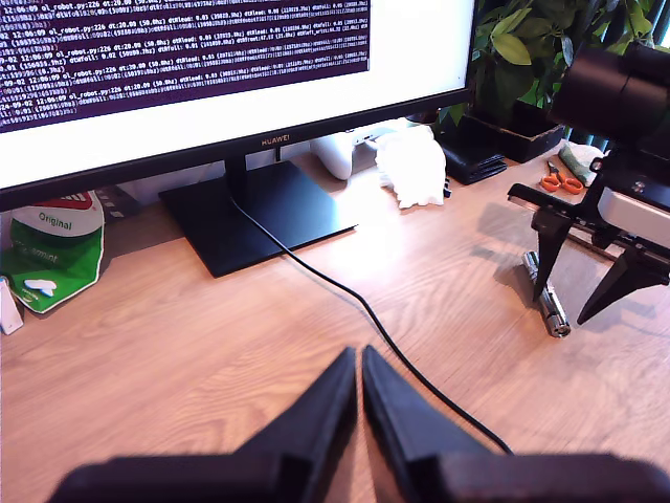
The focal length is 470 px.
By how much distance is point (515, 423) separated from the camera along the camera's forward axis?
376mm

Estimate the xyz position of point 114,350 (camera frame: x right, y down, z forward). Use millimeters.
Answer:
(-203, 78, 415)

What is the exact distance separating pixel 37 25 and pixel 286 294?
0.295 m

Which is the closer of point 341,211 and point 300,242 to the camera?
point 300,242

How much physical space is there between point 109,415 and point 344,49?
0.398 metres

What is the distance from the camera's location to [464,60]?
0.585 meters

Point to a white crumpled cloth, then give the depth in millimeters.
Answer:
(414,166), 631 millimeters

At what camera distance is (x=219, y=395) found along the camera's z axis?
384mm

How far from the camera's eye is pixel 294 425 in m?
0.089

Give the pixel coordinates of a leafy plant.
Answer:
(522, 41)

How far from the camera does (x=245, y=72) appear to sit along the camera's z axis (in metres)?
0.438

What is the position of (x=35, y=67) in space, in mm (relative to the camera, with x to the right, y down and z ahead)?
(-229, -142, 348)

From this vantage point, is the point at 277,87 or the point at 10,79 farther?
the point at 277,87

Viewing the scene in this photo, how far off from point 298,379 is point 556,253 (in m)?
0.254

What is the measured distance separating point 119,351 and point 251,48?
29.4 cm

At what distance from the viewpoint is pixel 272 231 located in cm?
55.5

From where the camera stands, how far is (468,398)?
1.287ft

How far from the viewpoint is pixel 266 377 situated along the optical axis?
15.75 inches

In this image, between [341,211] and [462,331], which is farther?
[341,211]
